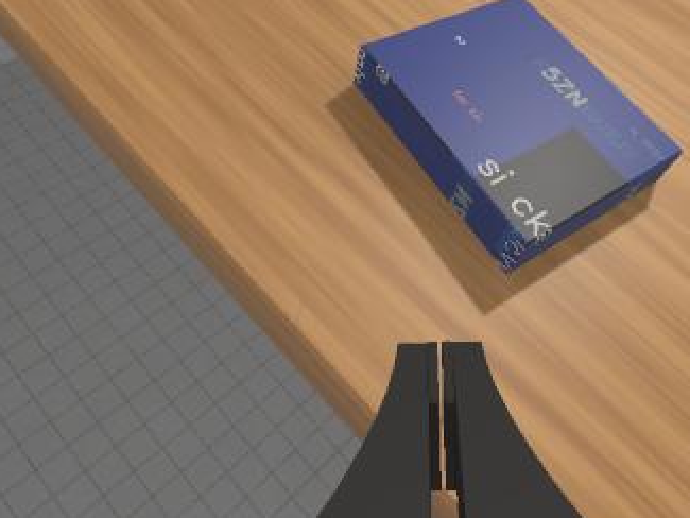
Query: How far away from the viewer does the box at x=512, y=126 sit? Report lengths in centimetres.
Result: 23.1 centimetres.
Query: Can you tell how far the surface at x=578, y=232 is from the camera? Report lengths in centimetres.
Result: 23.9 centimetres.
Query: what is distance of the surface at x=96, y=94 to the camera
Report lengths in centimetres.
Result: 24.5 centimetres.
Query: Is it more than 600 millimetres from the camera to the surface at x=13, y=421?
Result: Yes.
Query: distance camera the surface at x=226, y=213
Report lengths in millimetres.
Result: 227 millimetres.
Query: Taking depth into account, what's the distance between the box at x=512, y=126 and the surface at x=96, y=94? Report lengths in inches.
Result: 6.3 inches.
